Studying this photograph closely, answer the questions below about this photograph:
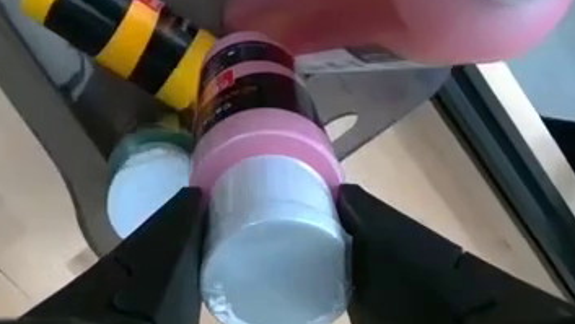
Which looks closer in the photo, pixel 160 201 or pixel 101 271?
pixel 101 271

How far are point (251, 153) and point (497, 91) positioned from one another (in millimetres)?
196

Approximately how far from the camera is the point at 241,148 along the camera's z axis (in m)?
0.106

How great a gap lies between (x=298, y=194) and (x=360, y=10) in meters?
0.057

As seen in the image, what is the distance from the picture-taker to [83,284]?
0.210 feet

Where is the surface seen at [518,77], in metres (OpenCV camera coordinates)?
(0.529, -0.199, 1.272)

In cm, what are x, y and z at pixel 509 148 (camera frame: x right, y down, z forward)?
(10.9, -0.7, 27.8)

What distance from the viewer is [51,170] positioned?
0.228m

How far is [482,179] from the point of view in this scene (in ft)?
0.956

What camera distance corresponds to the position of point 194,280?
0.278ft

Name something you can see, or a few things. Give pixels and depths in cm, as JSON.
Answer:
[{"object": "small pink paint bottle", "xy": [254, 171], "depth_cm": 10.0}]

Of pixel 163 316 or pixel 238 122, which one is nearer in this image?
pixel 163 316

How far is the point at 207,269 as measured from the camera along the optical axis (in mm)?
90

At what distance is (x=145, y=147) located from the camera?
0.469 ft

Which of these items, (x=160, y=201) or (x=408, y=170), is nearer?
(x=160, y=201)

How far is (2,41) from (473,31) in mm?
191

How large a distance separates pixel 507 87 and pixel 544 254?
9.7cm

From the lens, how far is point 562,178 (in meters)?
0.286
